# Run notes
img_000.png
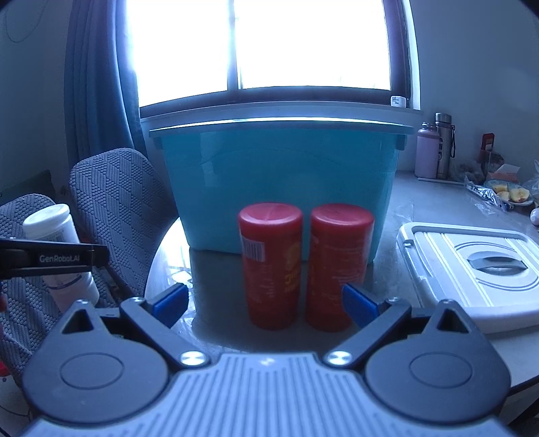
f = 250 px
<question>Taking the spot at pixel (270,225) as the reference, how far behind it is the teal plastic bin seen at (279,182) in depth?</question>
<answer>94 millimeters</answer>
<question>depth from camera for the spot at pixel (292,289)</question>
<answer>201 millimeters</answer>
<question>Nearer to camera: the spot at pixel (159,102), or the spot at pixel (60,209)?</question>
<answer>The spot at pixel (60,209)</answer>
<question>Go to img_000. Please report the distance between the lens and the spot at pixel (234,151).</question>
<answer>260 millimeters</answer>
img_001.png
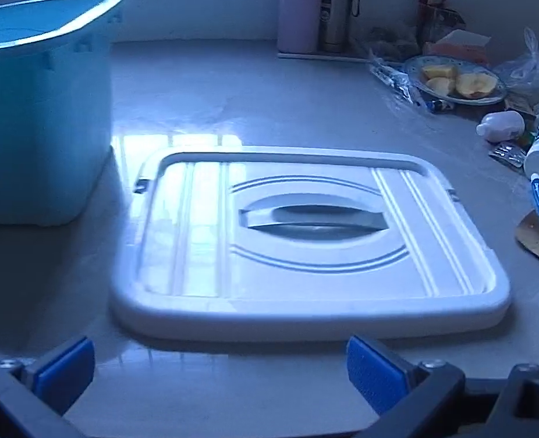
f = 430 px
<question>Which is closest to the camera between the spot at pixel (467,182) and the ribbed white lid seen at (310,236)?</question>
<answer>The ribbed white lid seen at (310,236)</answer>
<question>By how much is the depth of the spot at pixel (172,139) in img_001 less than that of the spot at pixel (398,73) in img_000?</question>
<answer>289 millimeters</answer>
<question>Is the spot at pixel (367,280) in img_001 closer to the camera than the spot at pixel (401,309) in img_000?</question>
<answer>No</answer>
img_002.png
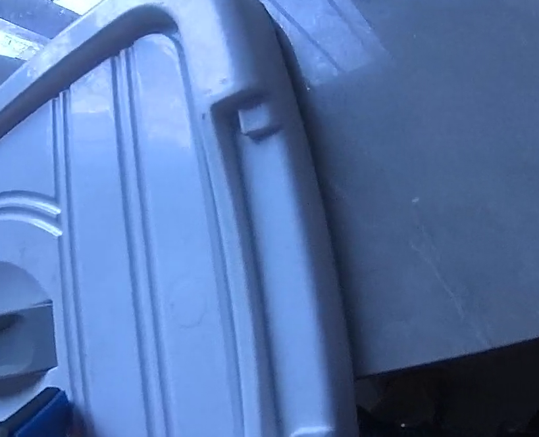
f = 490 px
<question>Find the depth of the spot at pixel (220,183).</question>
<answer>117 millimeters</answer>
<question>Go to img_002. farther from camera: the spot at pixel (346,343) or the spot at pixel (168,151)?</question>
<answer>The spot at pixel (168,151)</answer>
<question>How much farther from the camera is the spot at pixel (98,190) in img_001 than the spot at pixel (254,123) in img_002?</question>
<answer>288 millimeters</answer>
